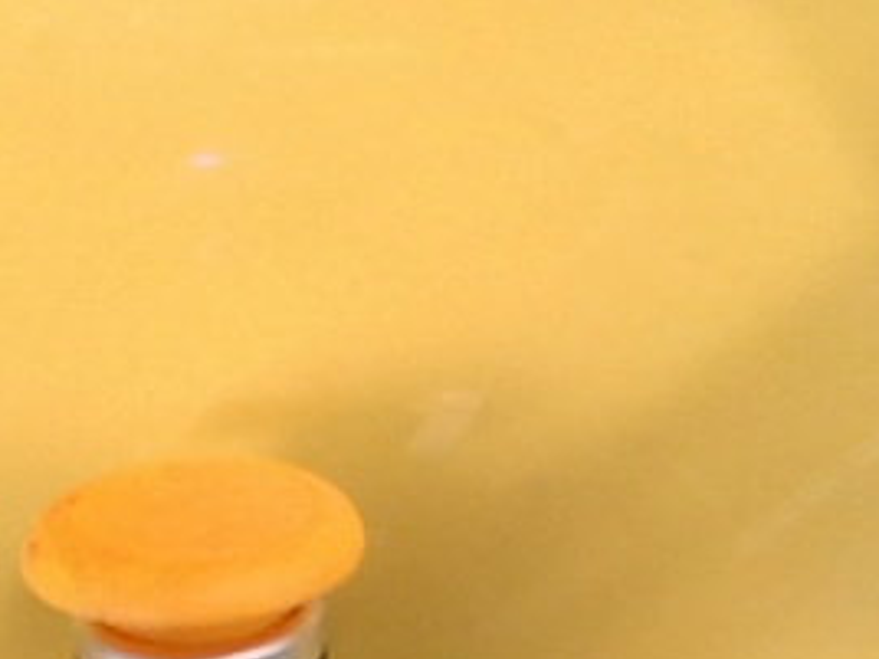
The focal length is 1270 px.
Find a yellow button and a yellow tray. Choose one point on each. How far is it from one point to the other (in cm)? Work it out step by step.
Yellow button: at (182, 555), depth ≈ 13.2 cm
Yellow tray: at (641, 113), depth ≈ 17.0 cm
Difference across the image ≈ 8.1 cm
Depth difference = 17.0 - 13.2 = 3.8 cm
Total distance = √(difference across the image² + depth difference²) = √(8.1² + 3.8²) = 8.9 cm
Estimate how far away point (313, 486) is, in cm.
14.5
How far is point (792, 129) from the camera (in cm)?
17.1
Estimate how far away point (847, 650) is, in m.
0.188
